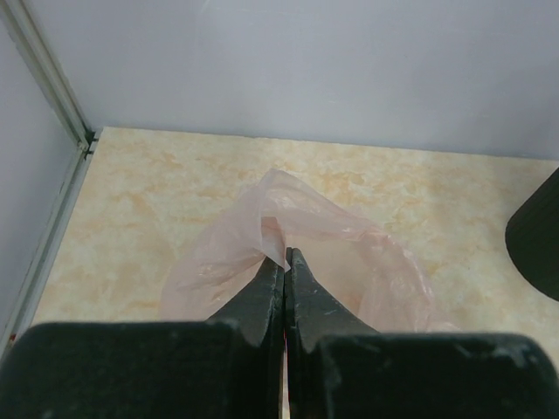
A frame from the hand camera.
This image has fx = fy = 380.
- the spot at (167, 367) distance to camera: 3.1 cm
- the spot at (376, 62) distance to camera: 57.4 cm
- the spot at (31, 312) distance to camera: 52.1 cm
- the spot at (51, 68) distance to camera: 57.8 cm
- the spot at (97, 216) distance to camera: 59.5 cm
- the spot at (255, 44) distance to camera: 55.4 cm
